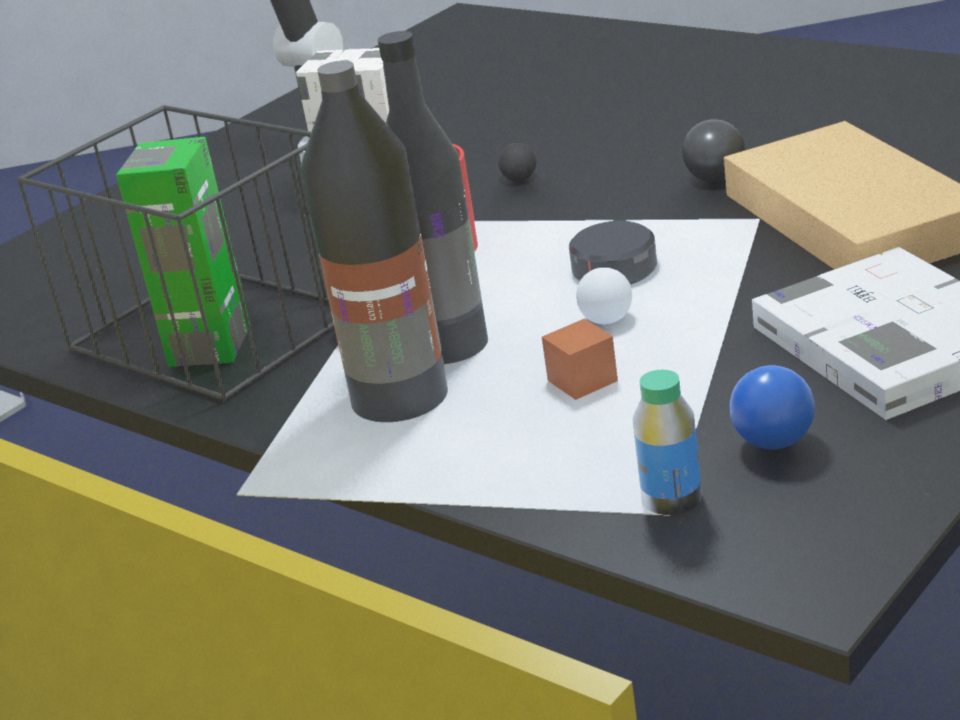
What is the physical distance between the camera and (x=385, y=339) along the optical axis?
1401mm

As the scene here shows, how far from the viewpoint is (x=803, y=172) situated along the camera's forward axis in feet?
5.46

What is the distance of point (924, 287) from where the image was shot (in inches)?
57.30

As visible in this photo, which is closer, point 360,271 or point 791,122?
point 360,271

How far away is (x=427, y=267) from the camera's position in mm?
1469

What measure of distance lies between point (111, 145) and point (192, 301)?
256.9 cm

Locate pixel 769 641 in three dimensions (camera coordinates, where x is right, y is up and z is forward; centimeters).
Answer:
(20.0, -19.5, 114.4)

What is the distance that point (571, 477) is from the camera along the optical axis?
1.33m

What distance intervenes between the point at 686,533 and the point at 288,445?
37.7 cm

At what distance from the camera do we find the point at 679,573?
3.946ft

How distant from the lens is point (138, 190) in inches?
58.87

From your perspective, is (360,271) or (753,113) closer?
(360,271)

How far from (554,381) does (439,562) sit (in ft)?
3.12

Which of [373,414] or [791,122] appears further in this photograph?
[791,122]

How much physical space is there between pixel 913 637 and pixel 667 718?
0.33m

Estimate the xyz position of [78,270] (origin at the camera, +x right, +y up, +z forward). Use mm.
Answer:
(-442, 98, 1818)

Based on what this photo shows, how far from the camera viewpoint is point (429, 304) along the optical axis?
1.42 m
